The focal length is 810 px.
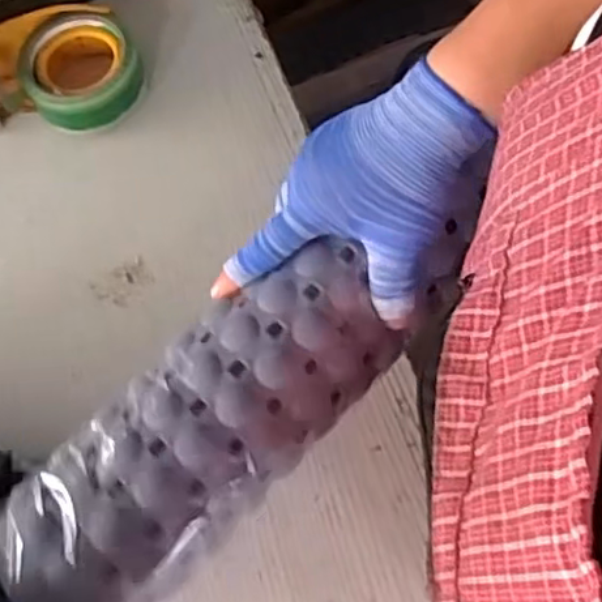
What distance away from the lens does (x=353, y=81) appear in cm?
130.8

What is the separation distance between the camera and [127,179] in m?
0.629

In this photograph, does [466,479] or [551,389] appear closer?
[551,389]

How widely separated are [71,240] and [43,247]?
22mm

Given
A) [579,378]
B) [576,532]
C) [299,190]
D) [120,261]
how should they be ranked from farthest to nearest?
[120,261] > [299,190] > [579,378] > [576,532]

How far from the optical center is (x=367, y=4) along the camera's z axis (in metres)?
1.340

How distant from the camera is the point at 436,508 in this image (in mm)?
303

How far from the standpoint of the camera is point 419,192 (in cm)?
43.2

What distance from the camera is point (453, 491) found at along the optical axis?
29.5 cm

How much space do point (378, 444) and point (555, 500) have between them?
33.5cm

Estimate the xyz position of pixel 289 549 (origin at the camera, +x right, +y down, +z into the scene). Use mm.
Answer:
(-8, 155, 535)

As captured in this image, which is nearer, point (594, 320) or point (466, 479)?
point (594, 320)

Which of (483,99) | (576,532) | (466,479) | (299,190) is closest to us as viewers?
(576,532)

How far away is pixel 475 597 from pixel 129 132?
484mm

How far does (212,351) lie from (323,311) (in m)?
0.067

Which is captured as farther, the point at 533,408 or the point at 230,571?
the point at 230,571

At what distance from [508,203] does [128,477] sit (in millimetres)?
252

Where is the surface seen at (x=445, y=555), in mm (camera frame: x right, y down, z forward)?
(49, 85, 289)

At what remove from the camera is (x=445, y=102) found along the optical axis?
41.8 centimetres

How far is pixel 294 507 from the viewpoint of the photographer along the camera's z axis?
54.6cm

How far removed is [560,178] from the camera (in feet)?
0.946

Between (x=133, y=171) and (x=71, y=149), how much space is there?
2.23 inches

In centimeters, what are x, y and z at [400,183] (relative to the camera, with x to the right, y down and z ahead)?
(5.3, -6.4, 43.2)
